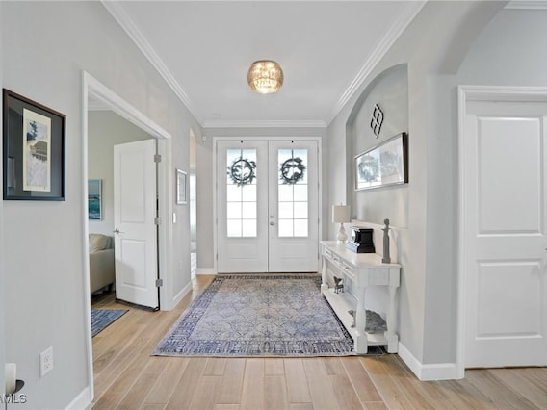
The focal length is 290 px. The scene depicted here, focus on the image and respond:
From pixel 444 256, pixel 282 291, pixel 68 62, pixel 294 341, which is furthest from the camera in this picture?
pixel 282 291

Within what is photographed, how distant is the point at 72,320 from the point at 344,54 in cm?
304

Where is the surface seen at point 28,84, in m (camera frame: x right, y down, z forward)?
(-1.16, -0.57, 1.34)

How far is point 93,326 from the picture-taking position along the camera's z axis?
9.40 feet

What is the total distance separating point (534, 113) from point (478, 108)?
0.43 metres

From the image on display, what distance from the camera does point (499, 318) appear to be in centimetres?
220

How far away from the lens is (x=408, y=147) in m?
2.29

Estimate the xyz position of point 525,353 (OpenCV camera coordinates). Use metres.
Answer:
(1.90, 1.12, 2.21)

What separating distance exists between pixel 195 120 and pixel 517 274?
4.31 meters

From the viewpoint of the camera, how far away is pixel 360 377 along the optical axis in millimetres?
2104

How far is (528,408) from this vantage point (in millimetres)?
1803

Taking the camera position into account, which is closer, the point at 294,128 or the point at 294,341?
the point at 294,341

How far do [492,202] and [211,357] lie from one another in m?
2.48

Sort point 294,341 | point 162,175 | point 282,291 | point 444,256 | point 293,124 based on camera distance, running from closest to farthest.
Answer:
point 444,256
point 294,341
point 162,175
point 282,291
point 293,124

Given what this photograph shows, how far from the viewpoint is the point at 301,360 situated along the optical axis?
2.32 metres

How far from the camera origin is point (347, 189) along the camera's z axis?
3.94 meters

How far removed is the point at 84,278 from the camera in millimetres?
1766

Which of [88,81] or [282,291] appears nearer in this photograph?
[88,81]

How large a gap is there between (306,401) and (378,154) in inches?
85.9

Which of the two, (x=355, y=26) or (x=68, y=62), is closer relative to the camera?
(x=68, y=62)

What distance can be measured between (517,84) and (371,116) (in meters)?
1.29

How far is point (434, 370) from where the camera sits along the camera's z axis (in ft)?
6.78

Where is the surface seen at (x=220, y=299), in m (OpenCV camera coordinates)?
(-0.69, 1.23, 3.71)
